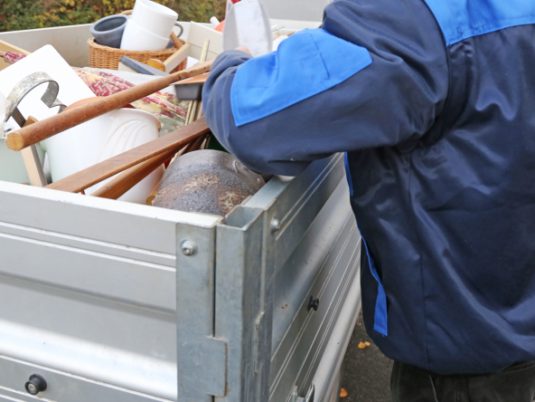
- Along its longest axis, how long is the white cup at <142, 38> in m?
- Maybe 0.11 m.
- Find the distance between the white cup at <142, 38> and the camera. Answer in m.
- Depth: 1.92 m.
